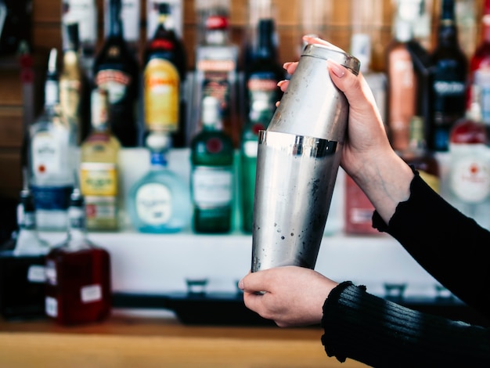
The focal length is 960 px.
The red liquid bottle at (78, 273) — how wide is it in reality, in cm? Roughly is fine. Roughly 11 centimetres.
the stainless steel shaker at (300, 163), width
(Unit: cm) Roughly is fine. Roughly 10 centimetres.
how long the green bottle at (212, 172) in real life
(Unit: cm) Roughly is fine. Roughly 25 centimetres.
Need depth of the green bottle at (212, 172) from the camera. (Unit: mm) Roughly 1723 millimetres.
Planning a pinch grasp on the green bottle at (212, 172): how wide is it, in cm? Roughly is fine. Roughly 7 centimetres.
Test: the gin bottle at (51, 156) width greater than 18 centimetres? No.
